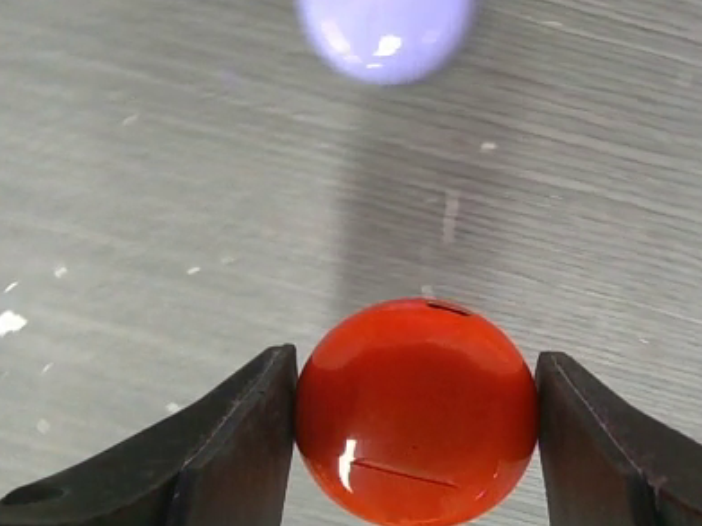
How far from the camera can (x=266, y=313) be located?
9.29 inches

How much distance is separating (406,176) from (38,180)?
11.9 cm

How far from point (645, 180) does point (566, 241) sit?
0.101 ft

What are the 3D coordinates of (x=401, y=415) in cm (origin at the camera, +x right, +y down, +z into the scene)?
(0.9, 2.8, 12.9)

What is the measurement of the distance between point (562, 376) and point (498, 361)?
0.49 inches

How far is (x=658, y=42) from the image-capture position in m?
0.204

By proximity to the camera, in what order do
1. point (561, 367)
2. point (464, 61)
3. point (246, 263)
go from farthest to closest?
point (246, 263), point (464, 61), point (561, 367)

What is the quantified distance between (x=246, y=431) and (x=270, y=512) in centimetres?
2.4

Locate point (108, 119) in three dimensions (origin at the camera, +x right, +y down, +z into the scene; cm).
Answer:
(-7.6, -4.5, 23.1)

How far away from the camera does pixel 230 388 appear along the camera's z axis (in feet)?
0.392

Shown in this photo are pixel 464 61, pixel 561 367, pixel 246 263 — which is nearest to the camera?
pixel 561 367

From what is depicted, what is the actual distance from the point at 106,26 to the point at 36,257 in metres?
0.078

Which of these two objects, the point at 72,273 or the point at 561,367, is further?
the point at 72,273

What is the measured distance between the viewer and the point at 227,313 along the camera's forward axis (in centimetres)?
23.8

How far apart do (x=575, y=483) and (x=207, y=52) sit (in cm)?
17.2

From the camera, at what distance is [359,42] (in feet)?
0.650

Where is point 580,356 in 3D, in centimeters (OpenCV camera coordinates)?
(7.5, 3.1, 22.4)

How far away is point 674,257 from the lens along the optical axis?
0.704 feet

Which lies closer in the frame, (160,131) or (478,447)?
(478,447)

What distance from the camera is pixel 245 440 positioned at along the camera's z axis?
0.108m

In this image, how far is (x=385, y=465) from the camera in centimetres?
13.2

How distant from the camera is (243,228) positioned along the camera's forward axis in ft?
0.761

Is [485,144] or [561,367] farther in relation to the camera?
[485,144]
